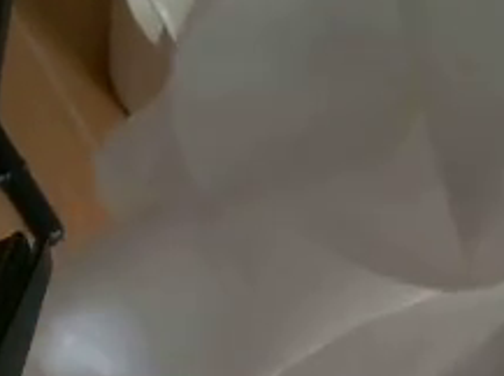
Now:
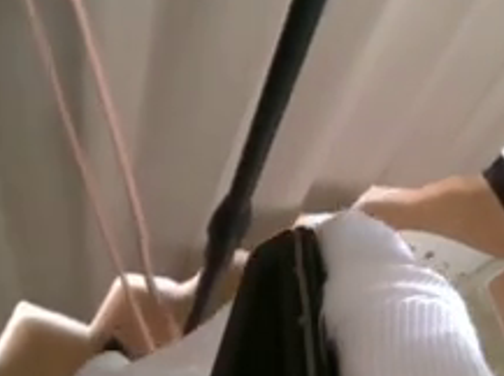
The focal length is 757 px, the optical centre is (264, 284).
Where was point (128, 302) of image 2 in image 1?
out of view
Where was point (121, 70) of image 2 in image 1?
out of view
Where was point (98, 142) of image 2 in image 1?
out of view
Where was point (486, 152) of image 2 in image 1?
out of view
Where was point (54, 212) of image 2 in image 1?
out of view
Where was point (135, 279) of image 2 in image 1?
out of view
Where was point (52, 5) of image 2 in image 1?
out of view
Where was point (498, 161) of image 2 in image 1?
out of view
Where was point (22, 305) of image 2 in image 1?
out of view
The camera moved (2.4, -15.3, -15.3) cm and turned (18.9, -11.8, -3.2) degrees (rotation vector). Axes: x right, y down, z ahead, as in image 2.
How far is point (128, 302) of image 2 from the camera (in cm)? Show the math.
Same point in image 1: out of view, so can't triangulate
Estimated depth ≈ 150.6 cm
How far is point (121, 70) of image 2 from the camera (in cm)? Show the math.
Same point in image 1: out of view, so can't triangulate
Estimated depth ≈ 91.2 cm
